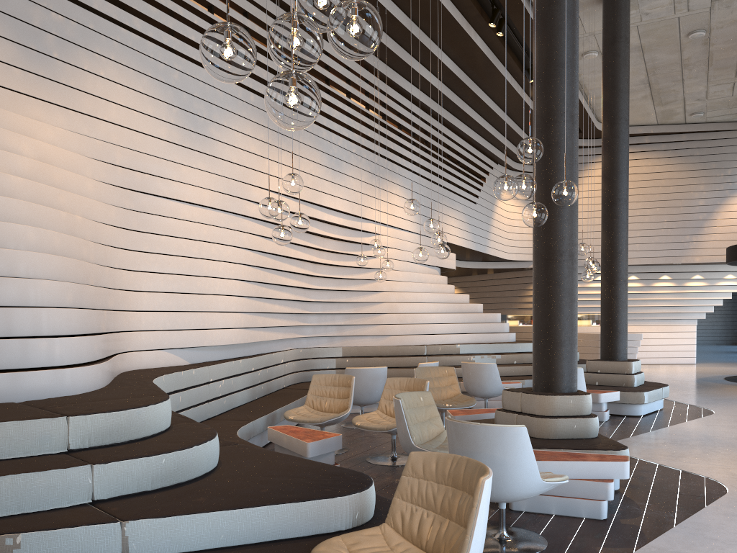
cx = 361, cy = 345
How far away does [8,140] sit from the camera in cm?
446

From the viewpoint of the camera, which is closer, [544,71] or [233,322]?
[544,71]

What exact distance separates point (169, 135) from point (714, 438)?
652 centimetres

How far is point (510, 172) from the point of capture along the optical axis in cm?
1663

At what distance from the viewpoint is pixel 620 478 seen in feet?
14.1

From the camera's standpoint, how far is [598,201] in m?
16.7

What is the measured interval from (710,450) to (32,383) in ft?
20.0

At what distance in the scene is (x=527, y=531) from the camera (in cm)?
400

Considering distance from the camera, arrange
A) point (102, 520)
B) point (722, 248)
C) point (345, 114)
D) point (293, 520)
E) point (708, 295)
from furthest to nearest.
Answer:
point (708, 295), point (722, 248), point (345, 114), point (293, 520), point (102, 520)

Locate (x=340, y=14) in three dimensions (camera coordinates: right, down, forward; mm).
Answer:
(-59, -955, 1835)

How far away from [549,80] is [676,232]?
1274cm

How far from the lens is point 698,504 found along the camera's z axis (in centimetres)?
457

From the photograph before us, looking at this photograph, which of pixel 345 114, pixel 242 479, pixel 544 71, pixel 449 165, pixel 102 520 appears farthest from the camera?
pixel 449 165

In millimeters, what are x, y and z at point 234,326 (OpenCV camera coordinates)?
(-1401, -207, 7050)

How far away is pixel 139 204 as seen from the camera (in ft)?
18.9

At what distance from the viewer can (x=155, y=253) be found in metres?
6.05

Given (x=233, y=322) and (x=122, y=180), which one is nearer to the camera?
(x=122, y=180)

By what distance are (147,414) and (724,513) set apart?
150 inches

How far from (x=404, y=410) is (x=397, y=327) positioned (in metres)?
5.85

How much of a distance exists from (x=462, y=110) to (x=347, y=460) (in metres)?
8.77

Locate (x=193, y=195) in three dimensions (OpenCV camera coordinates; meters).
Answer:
(-1.67, -1.50, 6.35)

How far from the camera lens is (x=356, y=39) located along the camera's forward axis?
1.85m
